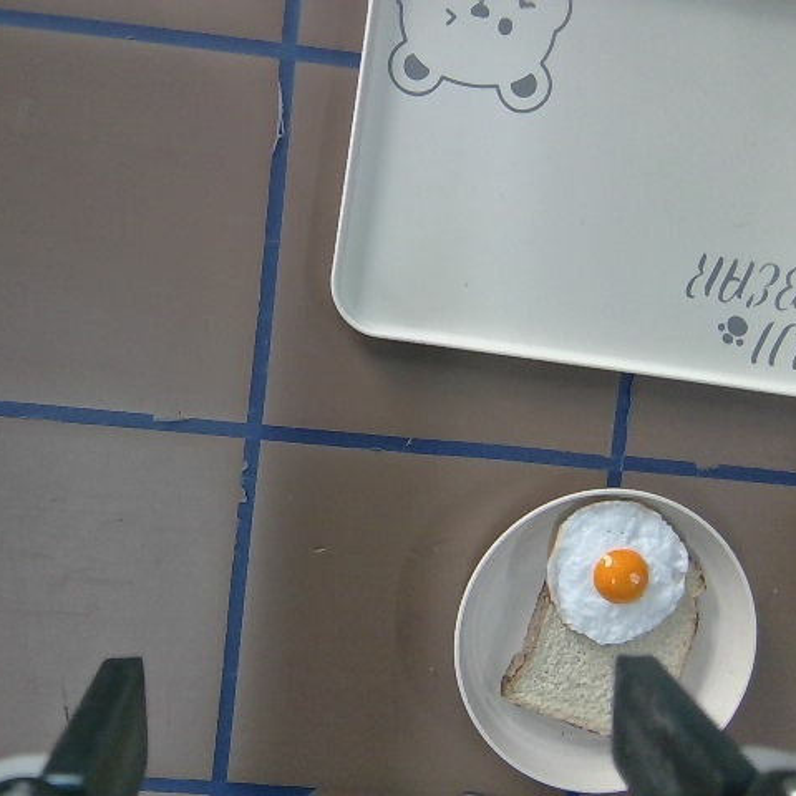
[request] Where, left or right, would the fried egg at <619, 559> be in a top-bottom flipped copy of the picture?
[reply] Right
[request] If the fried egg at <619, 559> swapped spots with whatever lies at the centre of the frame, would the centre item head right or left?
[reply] Right
